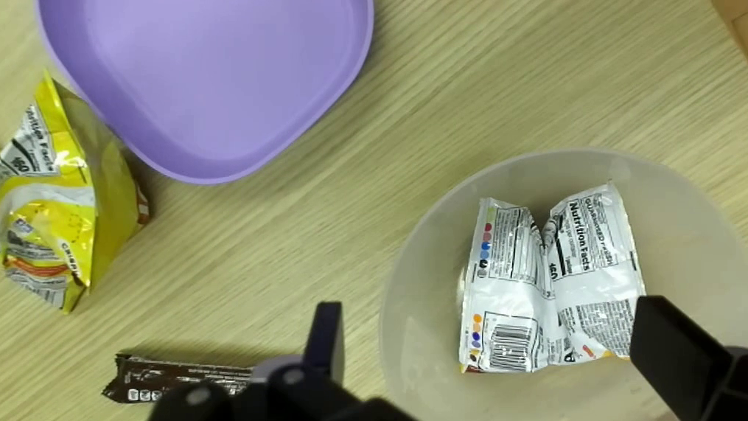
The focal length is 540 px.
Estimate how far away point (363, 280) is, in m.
0.38
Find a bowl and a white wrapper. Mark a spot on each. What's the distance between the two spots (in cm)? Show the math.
Bowl: pixel (593, 397), depth ≈ 36.7 cm
White wrapper: pixel (554, 286), depth ≈ 33.7 cm
Offset across the image ≈ 8.5 cm
Depth offset = 36.7 − 33.7 = 3.0 cm
Distance = √(offset across the image² + depth offset²) = √(8.5² + 3.0²) = 9.0 cm
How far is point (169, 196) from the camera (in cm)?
37.4
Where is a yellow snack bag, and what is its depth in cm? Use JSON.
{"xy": [56, 209], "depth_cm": 31.5}
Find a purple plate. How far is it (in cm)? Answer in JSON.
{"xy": [210, 76], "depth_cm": 35.5}
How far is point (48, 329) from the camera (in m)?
0.40
